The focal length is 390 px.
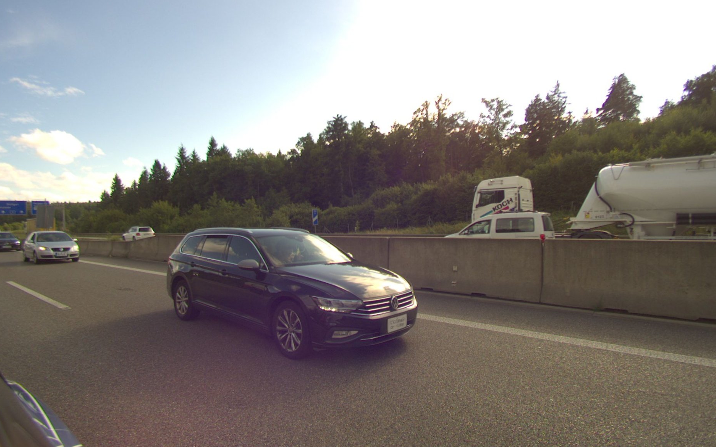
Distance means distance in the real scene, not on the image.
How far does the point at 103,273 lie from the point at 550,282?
1378 centimetres

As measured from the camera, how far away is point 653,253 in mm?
6199

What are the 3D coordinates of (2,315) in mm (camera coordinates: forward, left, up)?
(6635, 6260, -1579)

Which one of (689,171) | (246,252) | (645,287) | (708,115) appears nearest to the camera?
(246,252)

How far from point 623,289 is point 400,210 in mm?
39329

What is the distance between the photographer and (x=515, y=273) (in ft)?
24.6

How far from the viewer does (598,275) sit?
21.8 feet

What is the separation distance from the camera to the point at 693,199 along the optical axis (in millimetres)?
13872

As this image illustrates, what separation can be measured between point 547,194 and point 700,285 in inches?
447

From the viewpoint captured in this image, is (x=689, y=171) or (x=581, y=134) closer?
(x=689, y=171)

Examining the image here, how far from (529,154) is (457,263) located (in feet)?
181

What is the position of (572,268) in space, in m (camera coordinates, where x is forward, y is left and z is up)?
(6.92, -3.80, -0.77)

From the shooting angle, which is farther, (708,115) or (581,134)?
(581,134)

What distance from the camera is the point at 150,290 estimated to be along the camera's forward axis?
30.4ft

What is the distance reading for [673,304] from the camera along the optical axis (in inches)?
236

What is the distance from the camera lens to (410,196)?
4750cm

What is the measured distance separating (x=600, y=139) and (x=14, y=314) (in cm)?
5589

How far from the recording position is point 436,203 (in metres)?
41.2

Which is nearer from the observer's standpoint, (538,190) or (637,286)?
(637,286)

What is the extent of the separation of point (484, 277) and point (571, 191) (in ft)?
40.8

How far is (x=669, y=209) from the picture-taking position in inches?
579

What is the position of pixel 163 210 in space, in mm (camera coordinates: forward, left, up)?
(68371, 35003, 2339)

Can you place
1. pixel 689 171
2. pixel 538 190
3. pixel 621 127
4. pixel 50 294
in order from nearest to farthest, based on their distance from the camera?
pixel 50 294 → pixel 689 171 → pixel 538 190 → pixel 621 127
